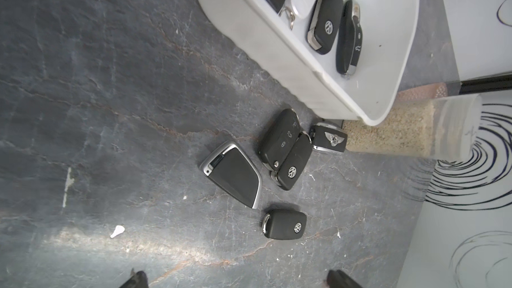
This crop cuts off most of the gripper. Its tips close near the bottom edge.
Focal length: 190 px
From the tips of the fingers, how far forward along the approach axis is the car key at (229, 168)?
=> 3.8 in
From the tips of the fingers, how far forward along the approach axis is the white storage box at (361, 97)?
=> 7.5 in
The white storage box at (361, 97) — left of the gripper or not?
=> nope
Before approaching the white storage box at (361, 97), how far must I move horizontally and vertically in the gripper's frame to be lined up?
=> right: 6.2 in, then up: 2.3 in
